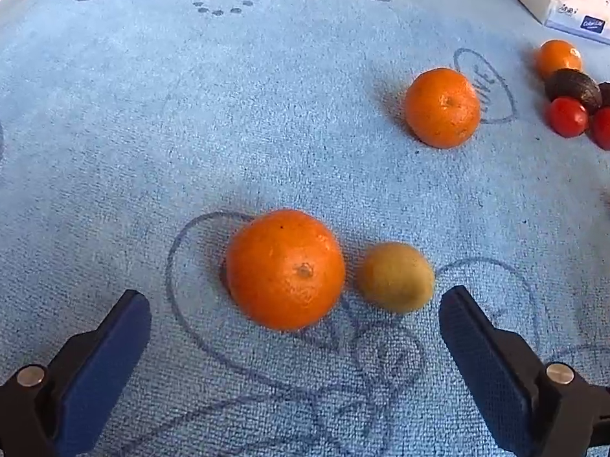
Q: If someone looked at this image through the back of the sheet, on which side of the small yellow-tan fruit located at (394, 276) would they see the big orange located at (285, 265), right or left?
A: right
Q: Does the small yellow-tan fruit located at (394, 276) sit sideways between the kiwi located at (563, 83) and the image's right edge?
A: no
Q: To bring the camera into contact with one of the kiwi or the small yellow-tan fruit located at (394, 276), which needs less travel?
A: the small yellow-tan fruit
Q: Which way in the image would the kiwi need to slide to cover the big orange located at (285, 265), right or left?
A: left
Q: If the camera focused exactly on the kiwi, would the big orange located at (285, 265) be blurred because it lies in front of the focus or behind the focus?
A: in front of the focus
